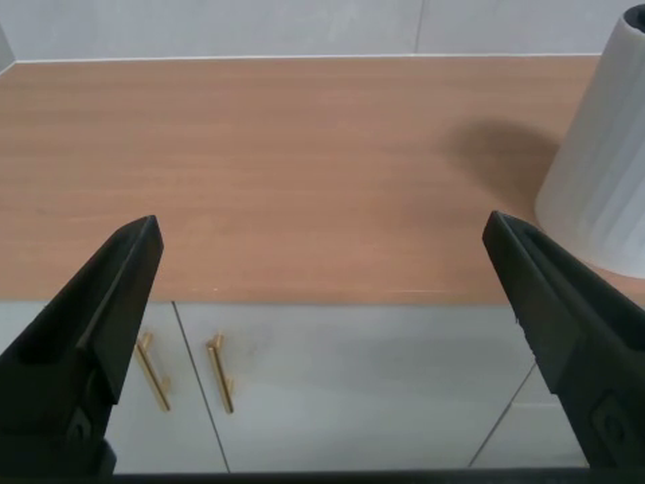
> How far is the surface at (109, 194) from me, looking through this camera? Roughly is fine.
around 52 cm
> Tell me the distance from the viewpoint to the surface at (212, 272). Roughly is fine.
around 43 cm
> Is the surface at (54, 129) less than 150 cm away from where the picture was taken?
yes
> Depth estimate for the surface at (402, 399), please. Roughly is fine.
around 59 cm
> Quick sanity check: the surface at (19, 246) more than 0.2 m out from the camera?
yes
